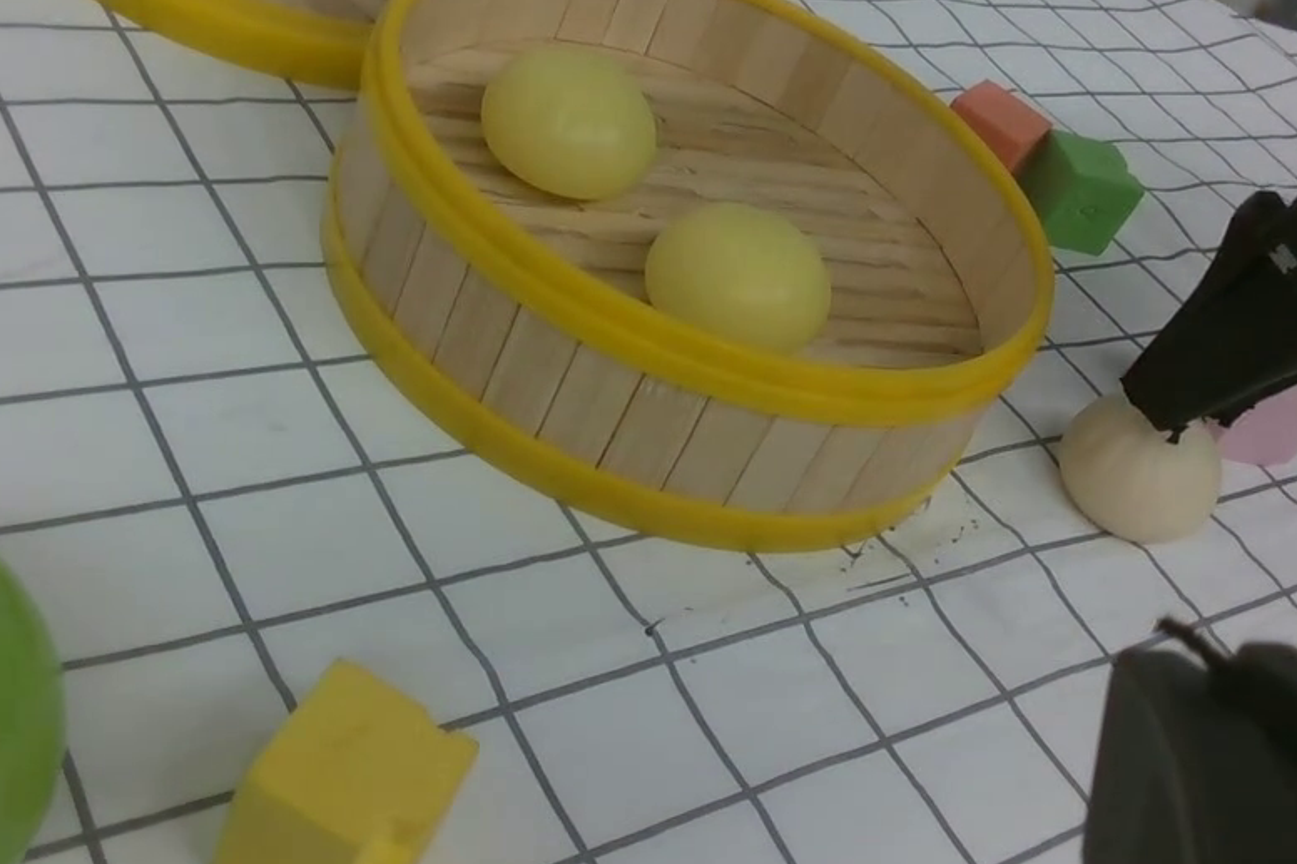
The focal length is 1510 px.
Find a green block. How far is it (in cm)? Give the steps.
Pixel: (1077, 182)
Edges: (1032, 159), (1121, 223)
Size in pixels = √((1121 − 1032)² + (223 − 159)²) = 110 px
True size ≈ 4.5 cm
Distance = focal length × true size ÷ size in pixels = 1510 × 4.5 ÷ 110 = 61.8 cm
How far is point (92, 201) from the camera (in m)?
0.43
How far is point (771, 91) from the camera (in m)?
0.55
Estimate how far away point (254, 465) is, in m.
0.38
